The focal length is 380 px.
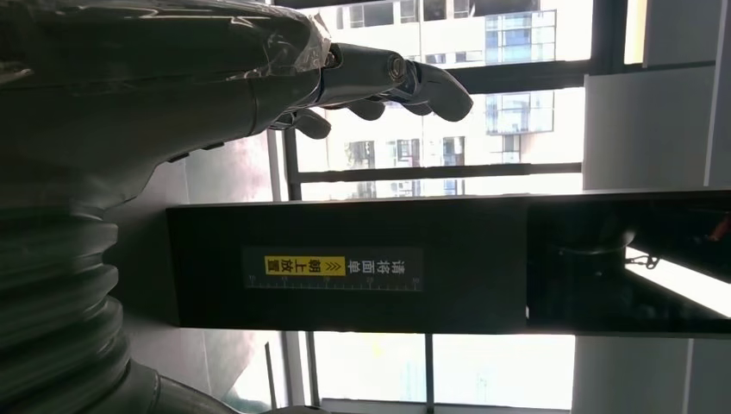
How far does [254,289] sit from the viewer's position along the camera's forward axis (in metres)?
0.48

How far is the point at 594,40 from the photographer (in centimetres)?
238.8

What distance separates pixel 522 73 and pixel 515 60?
103mm

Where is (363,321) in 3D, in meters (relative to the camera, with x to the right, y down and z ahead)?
(-0.004, 0.136, 0.451)

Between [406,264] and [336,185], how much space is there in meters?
2.48

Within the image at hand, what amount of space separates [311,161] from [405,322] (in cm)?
252.8

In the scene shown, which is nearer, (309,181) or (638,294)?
(638,294)

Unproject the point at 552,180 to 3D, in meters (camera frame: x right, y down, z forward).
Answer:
(1.291, -0.193, 2.568)

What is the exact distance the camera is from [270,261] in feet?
1.53

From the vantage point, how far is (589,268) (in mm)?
401

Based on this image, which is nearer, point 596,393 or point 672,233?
point 672,233

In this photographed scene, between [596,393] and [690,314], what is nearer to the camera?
[690,314]

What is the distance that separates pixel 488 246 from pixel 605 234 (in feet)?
0.40

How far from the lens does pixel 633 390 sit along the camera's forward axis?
239.2cm

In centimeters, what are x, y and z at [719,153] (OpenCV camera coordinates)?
(200.1, -31.4, 209.2)

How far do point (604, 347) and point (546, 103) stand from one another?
165.6 cm

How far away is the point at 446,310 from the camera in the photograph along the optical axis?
1.407 feet

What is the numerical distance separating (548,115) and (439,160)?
2.599 feet

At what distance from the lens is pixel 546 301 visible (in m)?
0.41

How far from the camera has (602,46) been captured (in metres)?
2.38

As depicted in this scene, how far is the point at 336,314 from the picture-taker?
1.501ft
